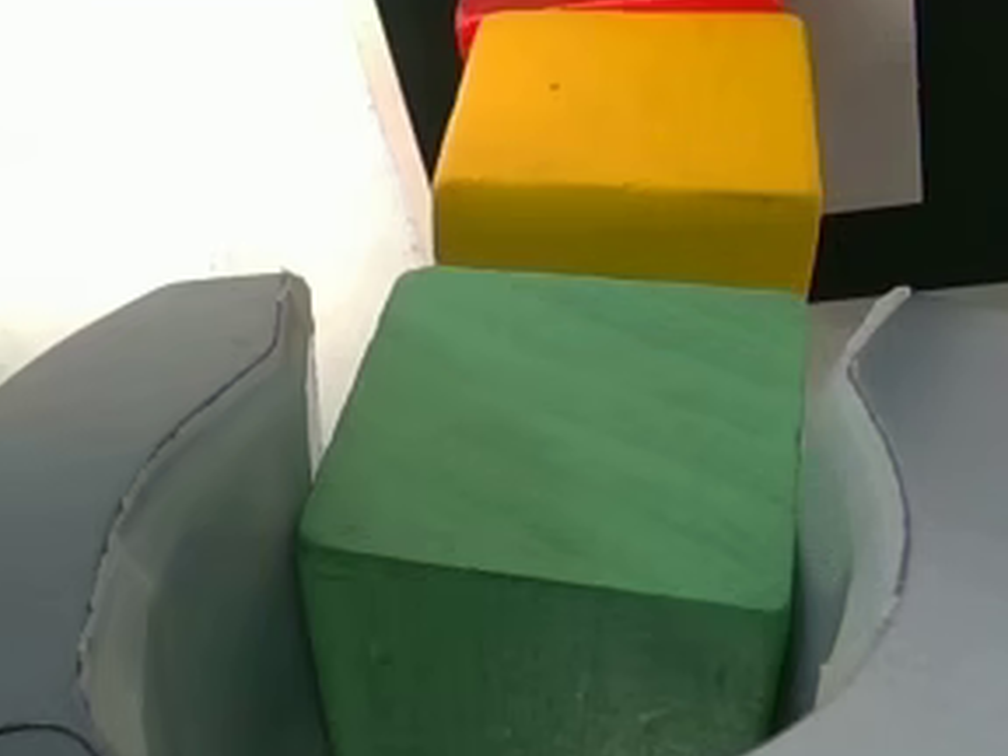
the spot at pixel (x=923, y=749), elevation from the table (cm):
16
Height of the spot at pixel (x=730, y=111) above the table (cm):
6
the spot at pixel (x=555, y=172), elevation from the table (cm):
7
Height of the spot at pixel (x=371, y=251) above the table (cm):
0
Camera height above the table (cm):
20
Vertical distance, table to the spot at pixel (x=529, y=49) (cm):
5
